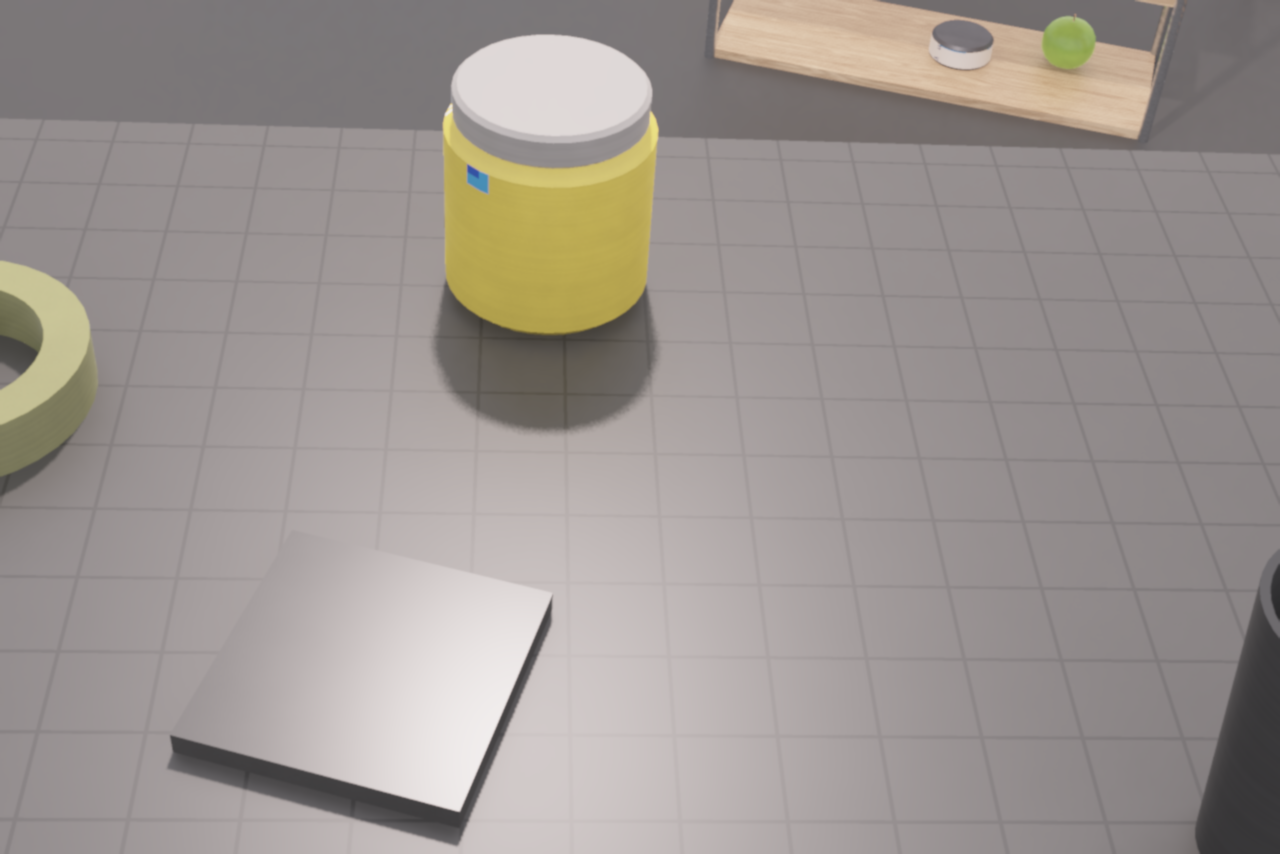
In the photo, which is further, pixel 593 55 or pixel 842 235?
pixel 842 235

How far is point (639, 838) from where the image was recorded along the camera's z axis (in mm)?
586

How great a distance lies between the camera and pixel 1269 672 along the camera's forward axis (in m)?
0.525

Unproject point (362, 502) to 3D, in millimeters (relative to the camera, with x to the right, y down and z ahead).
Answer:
(-103, 28, 691)

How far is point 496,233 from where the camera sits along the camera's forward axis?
2.413 feet

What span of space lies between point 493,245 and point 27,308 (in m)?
0.185

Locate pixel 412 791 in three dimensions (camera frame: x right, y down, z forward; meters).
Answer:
(-0.072, 0.115, 0.584)

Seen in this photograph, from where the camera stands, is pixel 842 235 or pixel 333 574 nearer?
pixel 333 574

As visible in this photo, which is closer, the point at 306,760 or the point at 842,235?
the point at 306,760

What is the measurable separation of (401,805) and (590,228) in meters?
0.253

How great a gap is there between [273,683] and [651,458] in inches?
7.07

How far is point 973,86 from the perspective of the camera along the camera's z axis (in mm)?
2514

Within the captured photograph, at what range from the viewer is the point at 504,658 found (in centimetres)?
62.7

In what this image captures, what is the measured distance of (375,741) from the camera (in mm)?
597

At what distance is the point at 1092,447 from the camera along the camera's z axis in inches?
29.09

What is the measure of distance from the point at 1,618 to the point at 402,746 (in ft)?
0.505

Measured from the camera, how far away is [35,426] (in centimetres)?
68.9

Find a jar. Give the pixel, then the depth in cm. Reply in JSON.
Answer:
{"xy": [548, 183], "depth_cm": 71.5}
